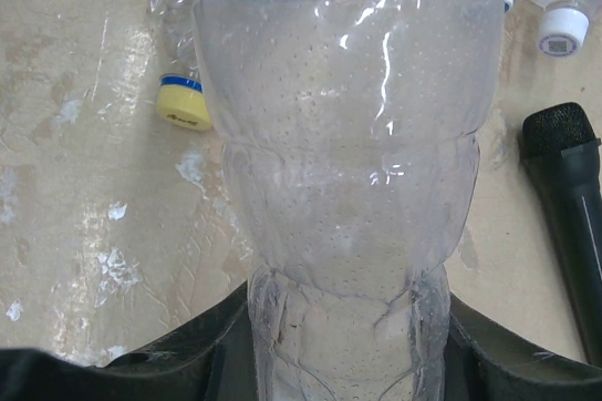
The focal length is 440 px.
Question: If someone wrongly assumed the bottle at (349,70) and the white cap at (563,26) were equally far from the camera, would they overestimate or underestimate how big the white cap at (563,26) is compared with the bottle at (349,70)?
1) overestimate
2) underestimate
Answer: 2)

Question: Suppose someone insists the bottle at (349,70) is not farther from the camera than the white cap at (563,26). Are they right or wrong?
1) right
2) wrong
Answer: 1)

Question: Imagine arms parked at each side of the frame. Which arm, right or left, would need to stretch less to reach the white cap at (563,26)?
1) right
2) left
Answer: 1)

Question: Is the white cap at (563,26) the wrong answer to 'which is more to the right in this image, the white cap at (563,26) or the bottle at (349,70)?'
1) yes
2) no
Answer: 2)

